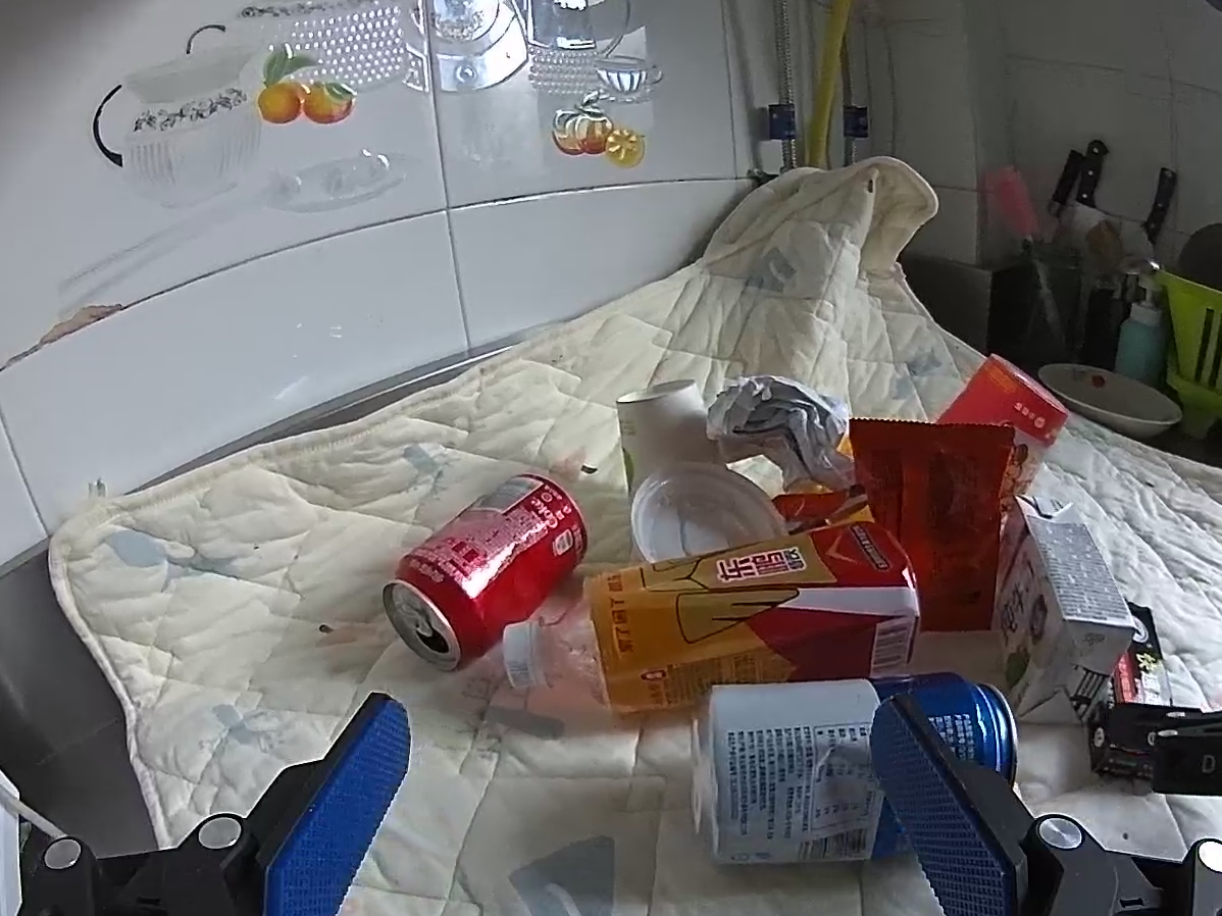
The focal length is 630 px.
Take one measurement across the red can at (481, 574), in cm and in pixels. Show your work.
Physical span ≈ 12.0 cm
Edge pixels: (402, 639), (574, 501)
Apparent span = √((574 − 402)² + (639 − 501)²) = 221 px
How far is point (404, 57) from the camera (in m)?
0.312
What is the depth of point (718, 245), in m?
0.547
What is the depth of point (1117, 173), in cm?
63.4
